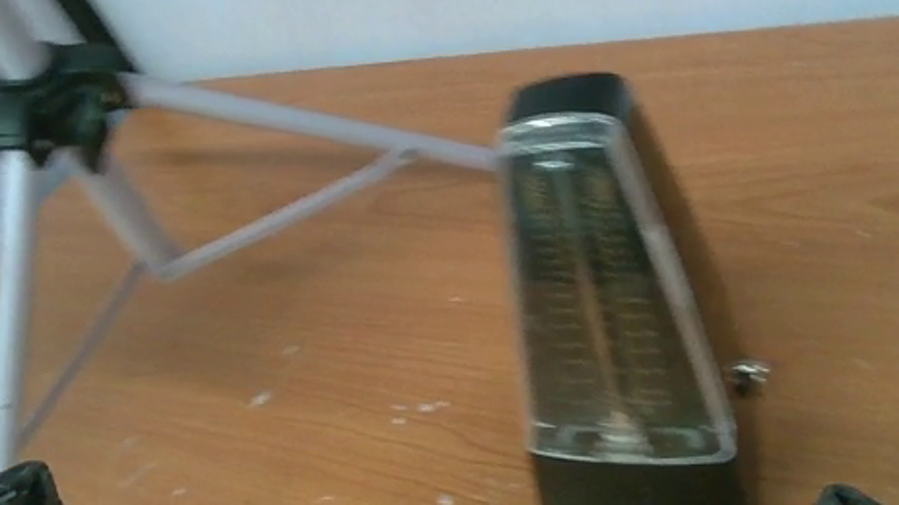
**In the image, to move the metronome to the white tube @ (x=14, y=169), is the direction down or up?**
Up.

**Would a person carrying the metronome over to the white tube have to move it toward the right or the left side of the photo?**
Left.

**Will moving the gripper forward by 3 in overshoot the metronome at the fingertips? (yes/no)**
No.

**Would the fingertips end up beyond the white tube if the gripper moved forward exactly 4.9 in? (yes/no)**
No.

